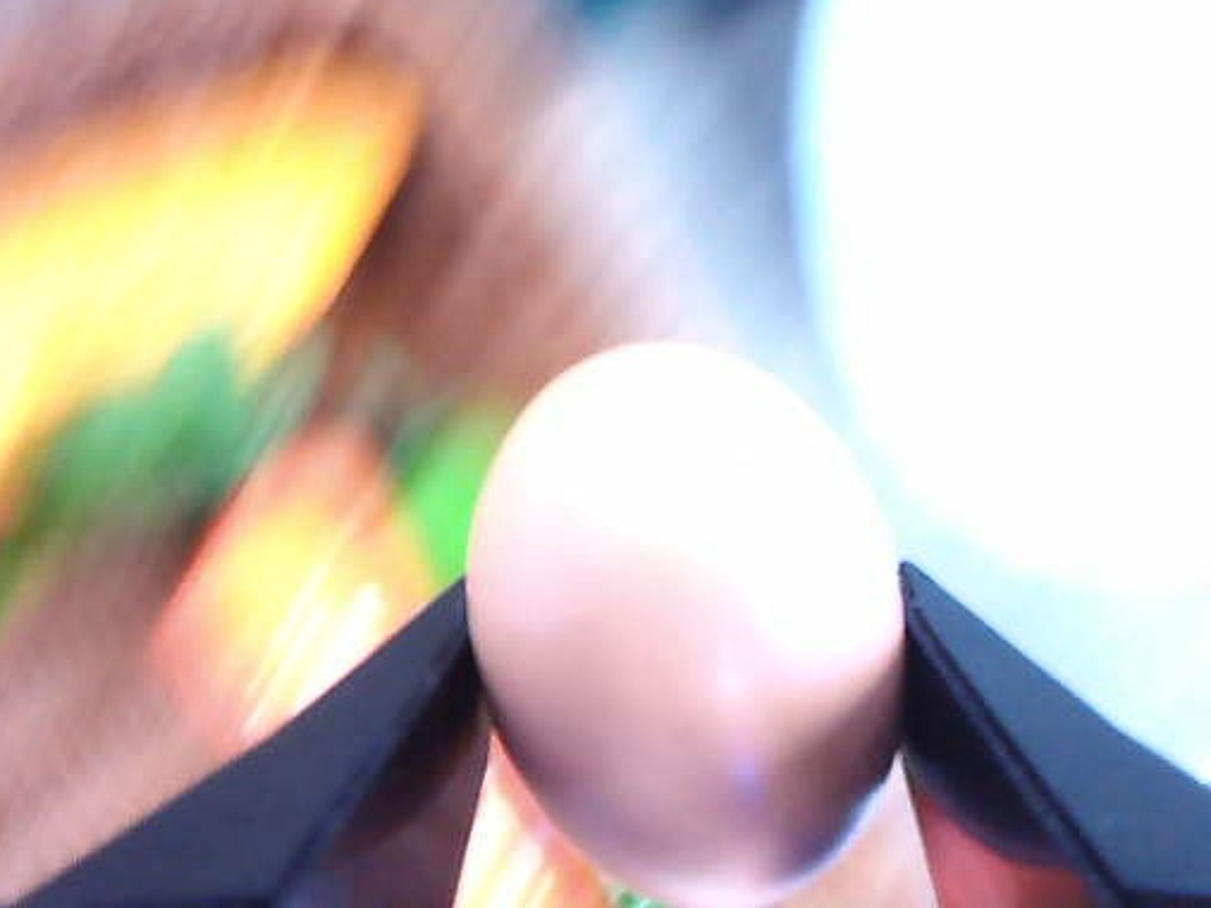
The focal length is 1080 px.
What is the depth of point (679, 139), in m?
0.313
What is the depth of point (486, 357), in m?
0.248
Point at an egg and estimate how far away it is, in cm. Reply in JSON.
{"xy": [686, 603], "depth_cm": 9.4}
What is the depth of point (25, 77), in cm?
21.3
